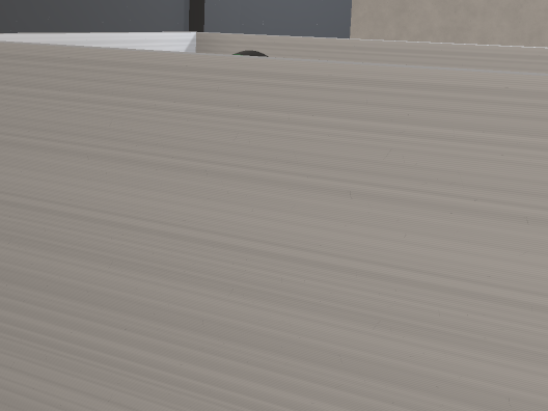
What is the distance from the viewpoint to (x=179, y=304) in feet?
1.246

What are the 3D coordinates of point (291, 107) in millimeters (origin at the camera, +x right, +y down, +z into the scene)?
(6, -37, 337)

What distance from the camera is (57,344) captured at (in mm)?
421

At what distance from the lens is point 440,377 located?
0.325m

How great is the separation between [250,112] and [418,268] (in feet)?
0.285

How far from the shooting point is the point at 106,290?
0.400m

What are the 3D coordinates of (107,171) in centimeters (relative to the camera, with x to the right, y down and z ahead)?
(-7.2, -1.5, 38.8)

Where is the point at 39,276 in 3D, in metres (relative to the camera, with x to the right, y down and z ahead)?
(-0.110, 0.034, 0.420)

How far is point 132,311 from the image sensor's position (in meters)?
0.394

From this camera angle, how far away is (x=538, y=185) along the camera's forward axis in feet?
0.972

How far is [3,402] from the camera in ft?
1.469

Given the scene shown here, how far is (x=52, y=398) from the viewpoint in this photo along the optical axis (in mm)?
429

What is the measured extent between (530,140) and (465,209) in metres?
0.032

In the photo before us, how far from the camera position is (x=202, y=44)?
69.5 cm
